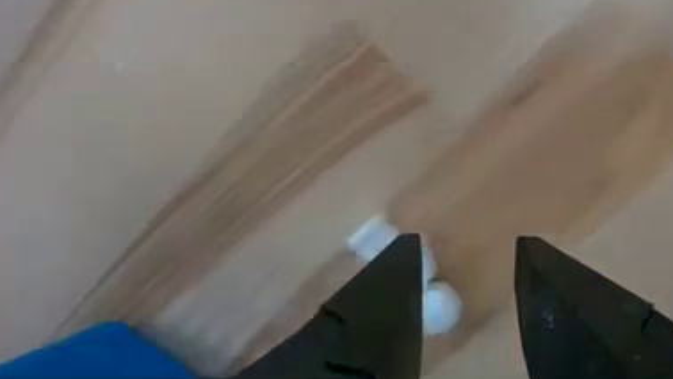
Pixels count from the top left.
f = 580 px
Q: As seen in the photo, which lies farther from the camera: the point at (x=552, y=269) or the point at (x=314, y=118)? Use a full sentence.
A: Out of the point at (x=552, y=269) and the point at (x=314, y=118), the one further from the camera is the point at (x=314, y=118).
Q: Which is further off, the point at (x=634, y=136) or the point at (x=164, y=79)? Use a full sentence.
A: Of the point at (x=634, y=136) and the point at (x=164, y=79), the one farther from the camera is the point at (x=164, y=79).
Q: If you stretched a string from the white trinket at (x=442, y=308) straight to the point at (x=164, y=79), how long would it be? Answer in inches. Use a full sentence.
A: The Euclidean distance from the white trinket at (x=442, y=308) to the point at (x=164, y=79) measures 3.7 inches.
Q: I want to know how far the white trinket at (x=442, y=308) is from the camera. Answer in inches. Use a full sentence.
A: The z-distance from the camera to the white trinket at (x=442, y=308) is 6.0 inches.
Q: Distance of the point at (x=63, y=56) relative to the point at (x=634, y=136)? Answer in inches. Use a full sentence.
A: The real-world distance between the point at (x=634, y=136) and the point at (x=63, y=56) is approximately 5.9 inches.
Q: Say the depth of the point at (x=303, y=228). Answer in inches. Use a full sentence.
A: The range from the camera to the point at (x=303, y=228) is 6.3 inches.
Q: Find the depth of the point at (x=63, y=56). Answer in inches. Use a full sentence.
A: The depth at the point at (x=63, y=56) is 6.4 inches.
